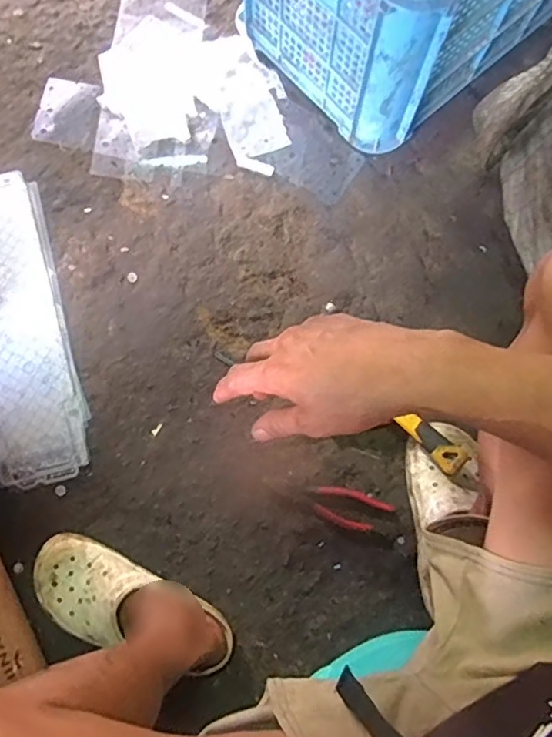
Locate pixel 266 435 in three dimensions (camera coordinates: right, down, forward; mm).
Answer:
(-7, 49, 421)

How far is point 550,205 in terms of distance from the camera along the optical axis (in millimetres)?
733

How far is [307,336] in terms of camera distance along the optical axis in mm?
385

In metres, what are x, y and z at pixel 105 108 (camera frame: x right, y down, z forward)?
(-0.267, -0.404, 0.891)

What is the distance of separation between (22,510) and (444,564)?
54.4cm

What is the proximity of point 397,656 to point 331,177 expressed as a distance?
2.190 ft

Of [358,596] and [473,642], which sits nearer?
[473,642]

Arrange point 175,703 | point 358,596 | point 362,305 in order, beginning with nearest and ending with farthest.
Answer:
1. point 175,703
2. point 358,596
3. point 362,305

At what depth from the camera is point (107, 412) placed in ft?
2.62

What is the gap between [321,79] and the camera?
2.799ft

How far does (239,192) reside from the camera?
2.888 feet

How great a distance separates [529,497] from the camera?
44.6 cm

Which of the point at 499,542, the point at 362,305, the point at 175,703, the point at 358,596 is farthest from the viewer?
the point at 362,305

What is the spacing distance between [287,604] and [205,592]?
0.11 m

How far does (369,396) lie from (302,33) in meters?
0.66

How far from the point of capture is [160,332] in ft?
2.71

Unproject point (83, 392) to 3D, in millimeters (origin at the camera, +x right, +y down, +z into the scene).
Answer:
(-273, 34, 799)

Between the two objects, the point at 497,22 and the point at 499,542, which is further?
the point at 497,22

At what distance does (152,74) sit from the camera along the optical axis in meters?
0.91

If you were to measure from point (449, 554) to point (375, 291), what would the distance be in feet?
1.37

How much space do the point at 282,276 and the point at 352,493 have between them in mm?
332

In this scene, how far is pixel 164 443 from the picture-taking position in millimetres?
794

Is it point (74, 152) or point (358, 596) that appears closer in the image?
point (358, 596)
